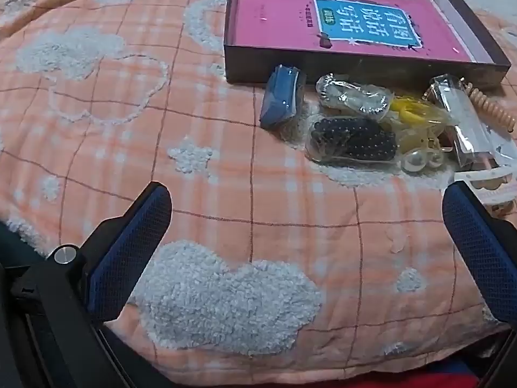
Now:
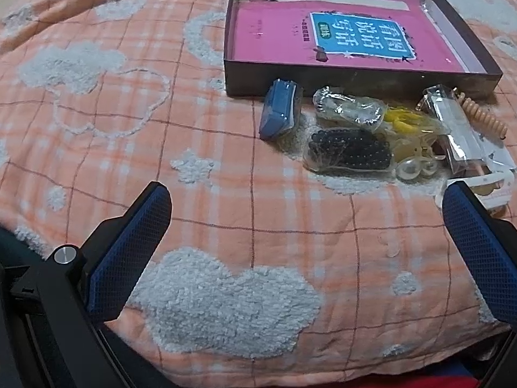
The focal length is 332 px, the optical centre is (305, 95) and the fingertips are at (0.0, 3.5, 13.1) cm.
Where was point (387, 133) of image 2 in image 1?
[392, 123]
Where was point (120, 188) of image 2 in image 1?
[116, 178]
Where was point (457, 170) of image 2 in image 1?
[464, 163]
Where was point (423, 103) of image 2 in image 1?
[430, 93]
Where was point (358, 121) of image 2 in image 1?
[363, 110]
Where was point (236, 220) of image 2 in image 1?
[235, 212]
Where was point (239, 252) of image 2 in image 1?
[238, 246]
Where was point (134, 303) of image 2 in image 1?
[128, 297]
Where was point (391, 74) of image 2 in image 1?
[397, 62]
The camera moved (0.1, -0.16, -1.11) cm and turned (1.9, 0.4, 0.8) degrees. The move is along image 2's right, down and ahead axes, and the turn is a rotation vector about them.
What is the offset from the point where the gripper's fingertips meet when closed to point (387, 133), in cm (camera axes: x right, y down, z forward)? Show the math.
Same point in image 1: (392, 123)
Lens distortion: small
With the camera's turn undone = (392, 123) rotated by (-1.9, -0.4, -0.8) degrees = (390, 133)
Parallax in x = 390 − 387 = 3 px, too small to triangulate
Depth by eye ≈ 27.0 cm
Right of the camera ≈ 6.8 cm
Down from the camera ≈ 3.2 cm
From the fingertips = (right, down, depth) − fingertips = (6.8, 3.2, 27.0) − (0.0, 3.5, 13.1) = (6.8, -0.3, 13.9) cm
Between the fingers? no
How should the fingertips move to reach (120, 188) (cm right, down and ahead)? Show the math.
Same point in image 1: (116, 178)
Lens distortion: too large to triangulate
Depth by eye ≈ 22.2 cm
Right of the camera ≈ -14.4 cm
Down from the camera ≈ 7.3 cm
From the fingertips = (right, down, depth) − fingertips = (-14.4, 7.3, 22.2) − (0.0, 3.5, 13.1) = (-14.4, 3.8, 9.1) cm
Between the fingers? no
